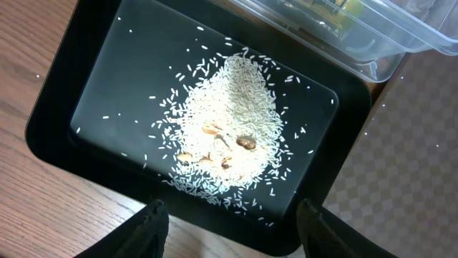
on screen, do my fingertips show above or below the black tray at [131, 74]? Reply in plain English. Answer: In the photo, the fingertips are below the black tray at [131, 74].
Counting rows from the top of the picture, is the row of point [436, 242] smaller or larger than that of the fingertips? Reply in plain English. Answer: The row number is larger for point [436, 242].
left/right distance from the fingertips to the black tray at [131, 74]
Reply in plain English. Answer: The horizontal offset in the image from the tool tip to the black tray is 4.0 inches left.
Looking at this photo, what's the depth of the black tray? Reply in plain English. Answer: The scene depth at the black tray is 9.3 inches.
